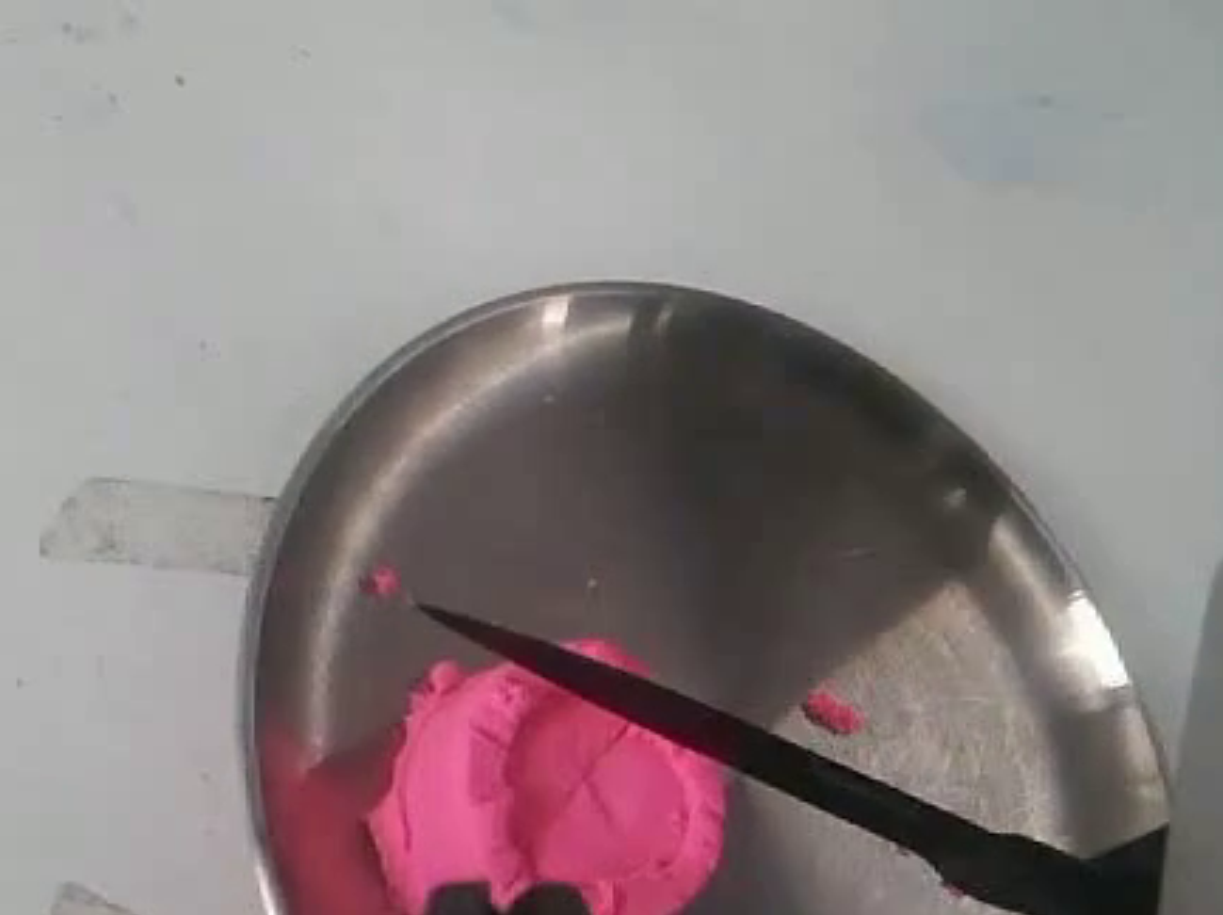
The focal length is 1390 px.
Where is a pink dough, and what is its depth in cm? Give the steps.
Location: (526, 789)
Edges: (394, 766), (702, 884)
Size in pixels = √((702 − 394)² + (884 − 766)²) = 330 px
Actual size ≈ 6.9 cm
Distance from the camera = focal length × actual size / size in pixels = 1390 × 6.9 / 330 = 29.1 cm
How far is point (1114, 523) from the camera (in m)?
0.44
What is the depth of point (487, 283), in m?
0.38
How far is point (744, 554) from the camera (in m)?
0.37
